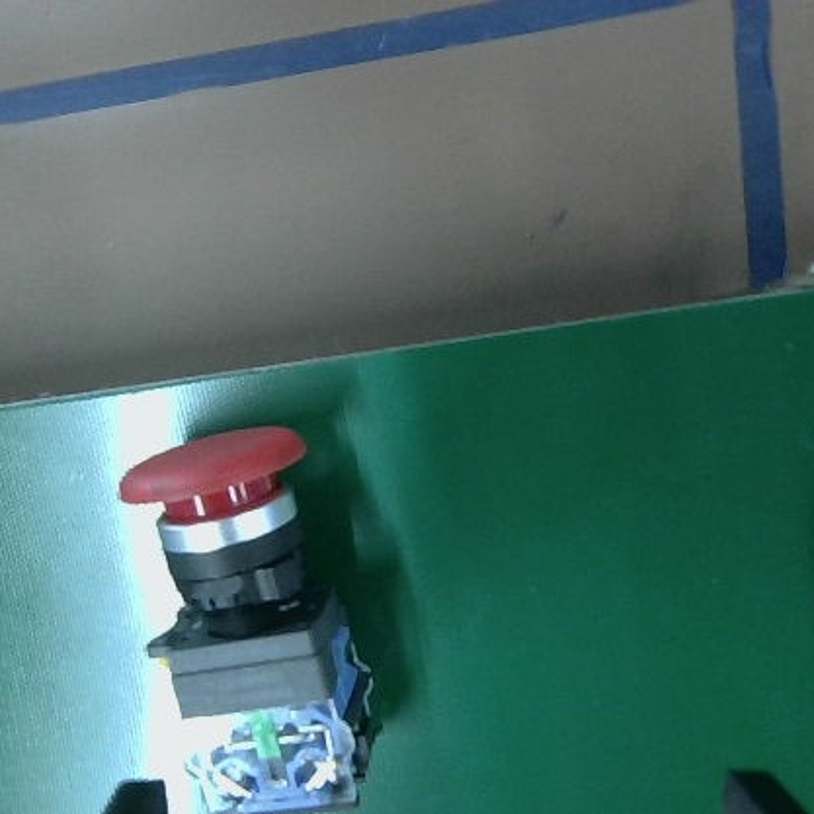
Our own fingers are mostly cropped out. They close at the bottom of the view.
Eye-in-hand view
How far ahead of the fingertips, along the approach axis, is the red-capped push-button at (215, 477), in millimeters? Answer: 28 millimeters
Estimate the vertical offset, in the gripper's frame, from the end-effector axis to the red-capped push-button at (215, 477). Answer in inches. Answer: 2.1 inches up
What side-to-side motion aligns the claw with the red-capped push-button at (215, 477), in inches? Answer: 1.7 inches left
